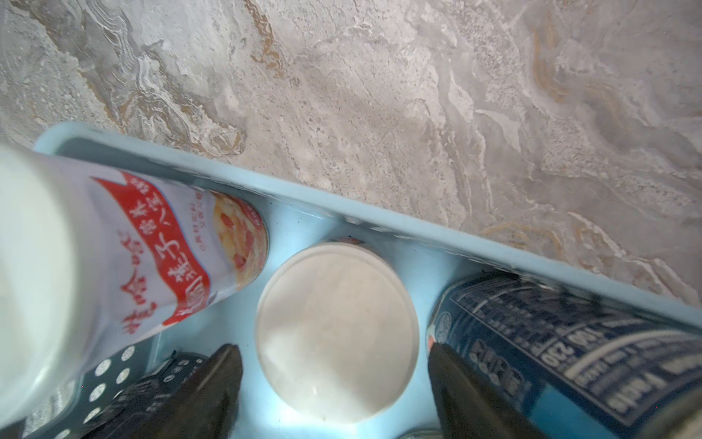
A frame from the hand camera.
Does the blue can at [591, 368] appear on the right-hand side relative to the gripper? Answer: Yes.
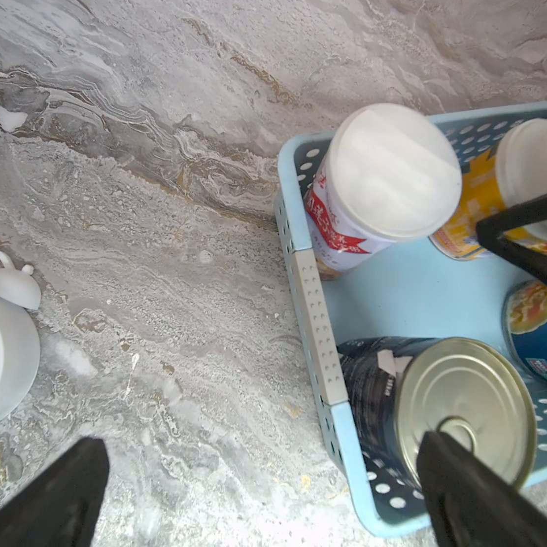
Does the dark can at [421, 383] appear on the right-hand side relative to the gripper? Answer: Yes.
